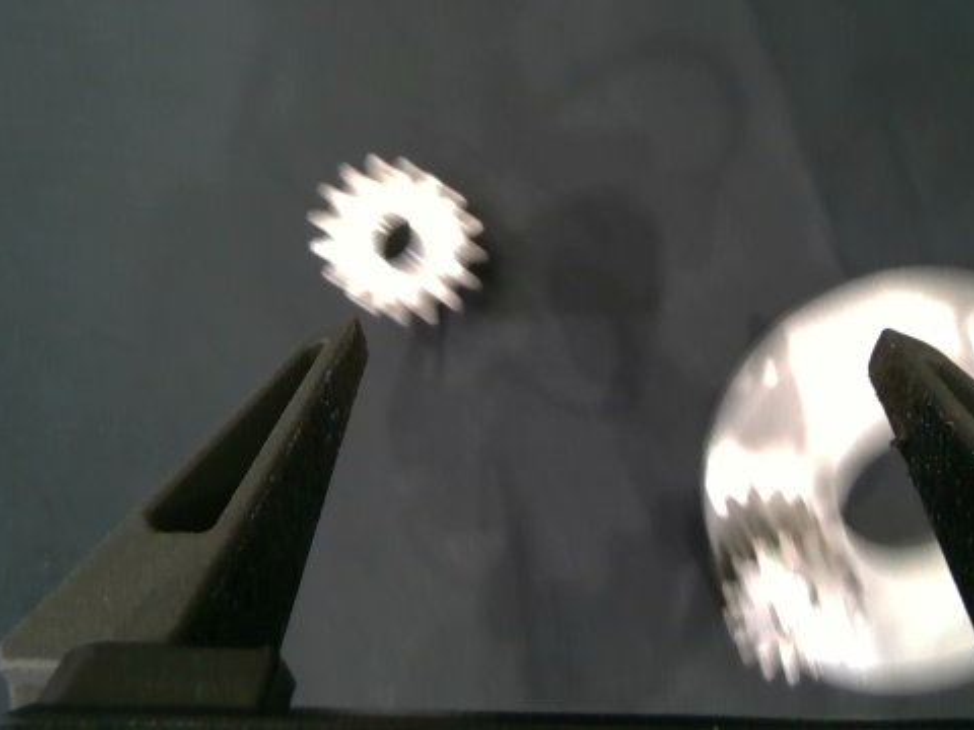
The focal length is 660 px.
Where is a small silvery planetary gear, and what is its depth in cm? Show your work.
Position in the image: (394, 246)
Opposite edges: (349, 297), (441, 184)
Size in pixels = √((441 - 349)² + (297 - 184)²) = 146 px
Actual size ≈ 4.2 cm
Distance = focal length × actual size / size in pixels = 660 × 4.2 / 146 = 19.0 cm
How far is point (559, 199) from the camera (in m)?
0.205
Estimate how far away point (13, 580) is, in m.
0.224
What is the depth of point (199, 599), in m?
0.068
